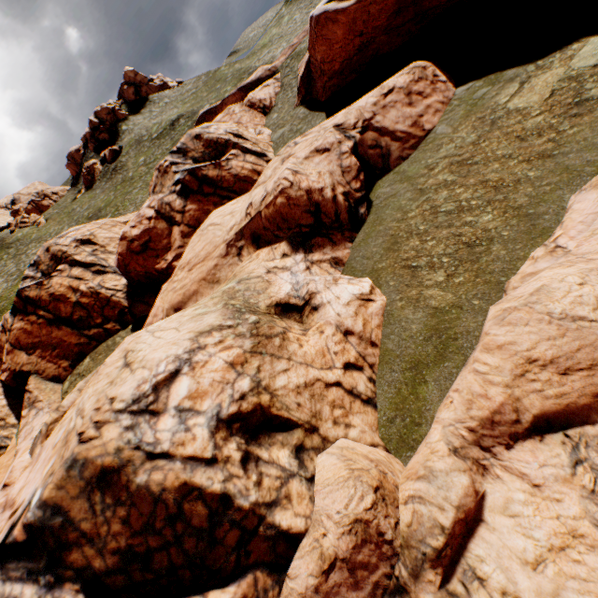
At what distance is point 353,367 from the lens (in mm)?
10484

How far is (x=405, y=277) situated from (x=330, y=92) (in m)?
22.5

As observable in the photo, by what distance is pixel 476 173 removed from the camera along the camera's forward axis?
1317 cm

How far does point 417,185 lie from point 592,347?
10683 millimetres

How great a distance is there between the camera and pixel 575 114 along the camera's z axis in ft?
39.3

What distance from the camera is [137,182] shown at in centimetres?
4694

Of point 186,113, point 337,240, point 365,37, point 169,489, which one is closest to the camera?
point 169,489

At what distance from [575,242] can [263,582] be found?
12.0 m

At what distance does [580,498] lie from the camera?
5523 millimetres

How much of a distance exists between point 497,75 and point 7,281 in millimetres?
65084

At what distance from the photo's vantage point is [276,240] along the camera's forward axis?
608 inches

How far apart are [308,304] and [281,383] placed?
442 centimetres

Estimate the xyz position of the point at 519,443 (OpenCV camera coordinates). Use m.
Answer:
(4.82, 3.16, 6.55)

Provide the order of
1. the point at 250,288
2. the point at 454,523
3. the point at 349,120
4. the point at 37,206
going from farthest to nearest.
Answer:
the point at 37,206 > the point at 349,120 > the point at 250,288 > the point at 454,523

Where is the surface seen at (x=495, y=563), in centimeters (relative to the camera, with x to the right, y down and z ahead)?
(377, 508, 574)

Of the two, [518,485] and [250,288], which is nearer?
[518,485]

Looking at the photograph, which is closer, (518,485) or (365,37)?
(518,485)

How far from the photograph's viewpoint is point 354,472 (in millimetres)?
7188

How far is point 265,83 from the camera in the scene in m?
35.4

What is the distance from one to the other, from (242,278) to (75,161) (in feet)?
262

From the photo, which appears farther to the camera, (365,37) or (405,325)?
(365,37)

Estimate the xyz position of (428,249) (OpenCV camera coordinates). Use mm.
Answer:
(5302, -2048, 12250)

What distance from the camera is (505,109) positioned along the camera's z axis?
14258 millimetres
